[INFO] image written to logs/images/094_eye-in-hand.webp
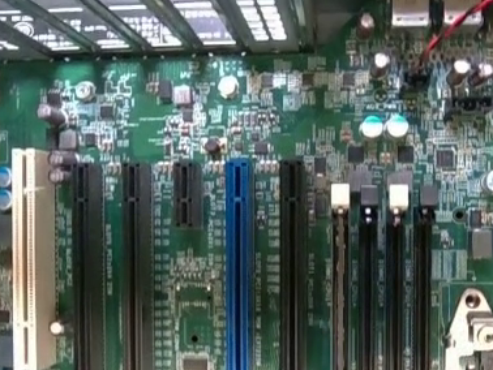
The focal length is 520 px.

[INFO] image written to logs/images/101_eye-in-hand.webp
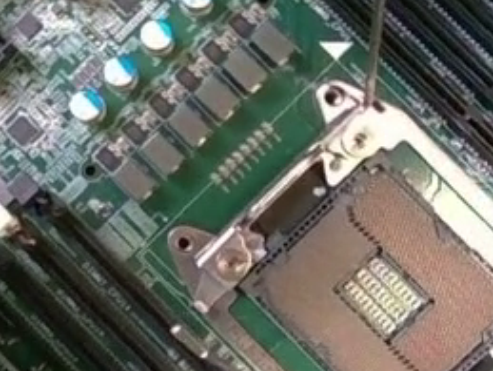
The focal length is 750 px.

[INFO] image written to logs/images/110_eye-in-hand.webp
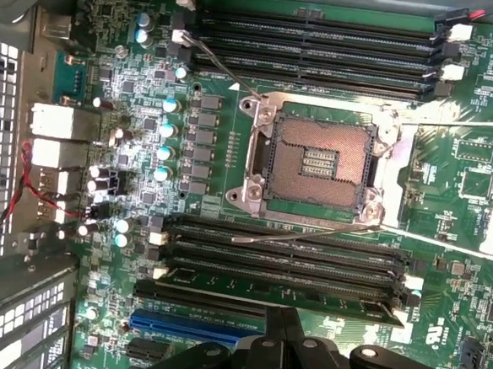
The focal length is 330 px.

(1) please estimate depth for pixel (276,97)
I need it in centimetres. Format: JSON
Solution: {"value_cm": 19.8}
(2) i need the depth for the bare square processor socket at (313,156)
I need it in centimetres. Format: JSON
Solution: {"value_cm": 19.9}
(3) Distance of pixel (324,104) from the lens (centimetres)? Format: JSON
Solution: {"value_cm": 19.6}
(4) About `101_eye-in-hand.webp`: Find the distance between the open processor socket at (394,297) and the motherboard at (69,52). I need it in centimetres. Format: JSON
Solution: {"value_cm": 11.2}
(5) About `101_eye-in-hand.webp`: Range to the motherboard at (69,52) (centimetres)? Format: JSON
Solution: {"value_cm": 20.6}
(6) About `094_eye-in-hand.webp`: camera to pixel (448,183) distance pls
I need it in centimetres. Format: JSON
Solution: {"value_cm": 18.9}
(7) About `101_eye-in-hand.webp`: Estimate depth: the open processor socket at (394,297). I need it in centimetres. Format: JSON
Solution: {"value_cm": 21.2}
